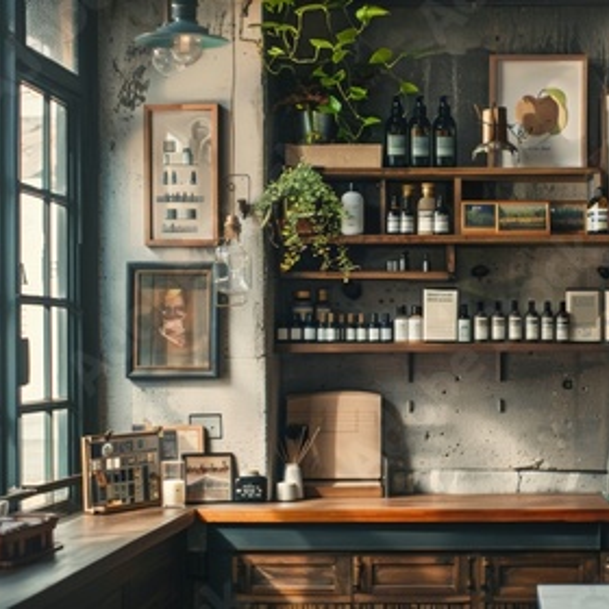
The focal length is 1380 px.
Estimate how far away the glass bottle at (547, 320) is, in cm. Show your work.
Endpoints: (547, 300), (547, 341)
Real span: about 20.0 cm
Span in the image = 341 - 300 = 41 px
Depth = focal length * real span / span in the image = 1380 * 20.0 / 41 = 673.2 cm
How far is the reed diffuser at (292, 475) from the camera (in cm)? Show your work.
Endpoints: (304, 424), (285, 501)
Real span: about 38.0 cm
Span in the image = sqrt((304 - 285)^2 + (501 - 424)^2) = 79 px
Depth = focal length * real span / span in the image = 1380 * 38.0 / 79 = 663.8 cm
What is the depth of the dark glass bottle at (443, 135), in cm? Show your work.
Endpoints: (443, 95), (446, 167)
Real span: about 34.8 cm
Span in the image = sqrt((446 - 443)^2 + (167 - 95)^2) = 72 px
Depth = focal length * real span / span in the image = 1380 * 34.8 / 72 = 667.0 cm
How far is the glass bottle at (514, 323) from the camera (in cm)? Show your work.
Endpoints: (515, 300), (515, 341)
Real span: about 19.8 cm
Span in the image = 341 - 300 = 41 px
Depth = focal length * real span / span in the image = 1380 * 19.8 / 41 = 666.4 cm
